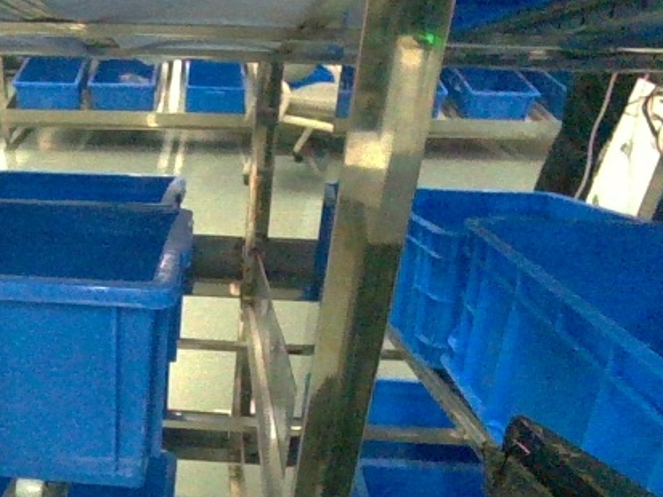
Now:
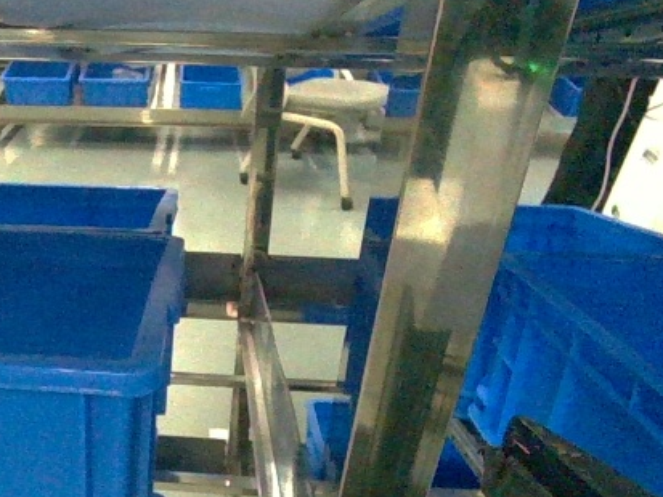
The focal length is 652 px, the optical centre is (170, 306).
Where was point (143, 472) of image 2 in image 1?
[161, 378]
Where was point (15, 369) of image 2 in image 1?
[61, 286]
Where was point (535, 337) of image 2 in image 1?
[490, 284]
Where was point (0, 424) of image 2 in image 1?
[47, 335]
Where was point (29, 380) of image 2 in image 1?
[72, 295]
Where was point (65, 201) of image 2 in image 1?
[82, 186]
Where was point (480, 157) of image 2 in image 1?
[402, 100]
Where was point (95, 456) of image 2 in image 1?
[122, 363]
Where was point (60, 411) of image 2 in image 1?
[95, 324]
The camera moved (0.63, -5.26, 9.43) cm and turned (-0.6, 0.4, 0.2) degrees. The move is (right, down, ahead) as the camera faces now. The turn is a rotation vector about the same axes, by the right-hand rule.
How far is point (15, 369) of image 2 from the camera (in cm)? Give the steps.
Same point in image 1: (61, 286)
Lens distortion: small
With the camera's turn undone = (61, 286) rotated by (0.6, -0.4, -0.2) degrees = (56, 280)
Parallax in y = 280 - 369 = -89 px
Pixels from centre = 280 - 306 = -26 px
Depth = (focal length · move down - pixels from centre · move ahead) / parallax = (652 · (-5.26) - (-26) · 9.43) / (-89) = (-3429.52 - (-245.18)) / (-89) = -3184.34 / (-89) = 35.8 cm
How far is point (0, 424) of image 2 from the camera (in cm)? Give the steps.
Same point in image 1: (47, 335)
Lens distortion: small
With the camera's turn undone = (47, 335) rotated by (0.6, -0.4, -0.2) degrees = (42, 329)
Parallax in y = 329 - 424 = -95 px
Pixels from centre = 329 - 306 = 23 px
Depth = (focal length · move down - pixels from centre · move ahead) / parallax = (652 · (-5.26) - 23 · 9.43) / (-95) = (-3429.52 - 216.89) / (-95) = -3646.41 / (-95) = 38.4 cm
